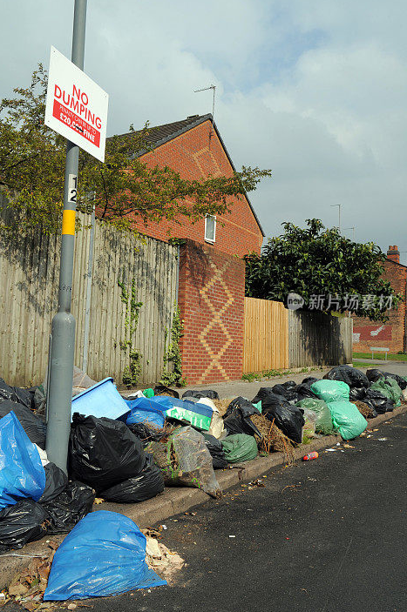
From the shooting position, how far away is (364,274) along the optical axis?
686 inches

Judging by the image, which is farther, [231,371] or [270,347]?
[270,347]

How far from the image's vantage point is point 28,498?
3.60 m

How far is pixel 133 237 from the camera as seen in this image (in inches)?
378

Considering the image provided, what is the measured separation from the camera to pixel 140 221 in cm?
1531

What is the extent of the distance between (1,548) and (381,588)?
228cm

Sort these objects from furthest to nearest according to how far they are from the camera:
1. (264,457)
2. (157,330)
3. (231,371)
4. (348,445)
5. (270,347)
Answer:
(270,347), (231,371), (157,330), (348,445), (264,457)

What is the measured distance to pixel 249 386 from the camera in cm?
1190

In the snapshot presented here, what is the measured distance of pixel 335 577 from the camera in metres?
3.34

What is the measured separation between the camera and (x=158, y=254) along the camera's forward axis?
33.9 feet

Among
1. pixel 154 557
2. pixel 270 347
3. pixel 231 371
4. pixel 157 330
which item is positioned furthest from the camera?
pixel 270 347

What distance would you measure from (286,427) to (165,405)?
1773 millimetres

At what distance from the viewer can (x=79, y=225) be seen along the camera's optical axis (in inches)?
315

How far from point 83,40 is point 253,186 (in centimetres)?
708

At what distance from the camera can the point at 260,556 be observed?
3678 millimetres

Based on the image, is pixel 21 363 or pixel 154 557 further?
pixel 21 363

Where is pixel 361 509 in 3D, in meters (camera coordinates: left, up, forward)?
(-1.38, -1.78, 4.76)

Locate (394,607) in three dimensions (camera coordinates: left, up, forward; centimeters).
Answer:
(-103, -163, 296)

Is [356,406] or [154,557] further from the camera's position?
[356,406]

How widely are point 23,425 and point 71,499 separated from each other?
3.08ft

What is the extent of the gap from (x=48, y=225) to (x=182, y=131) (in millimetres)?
11608

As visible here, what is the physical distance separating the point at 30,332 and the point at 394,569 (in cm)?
548

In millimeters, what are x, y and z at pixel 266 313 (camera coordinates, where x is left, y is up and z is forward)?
(-1779, -221, 15354)
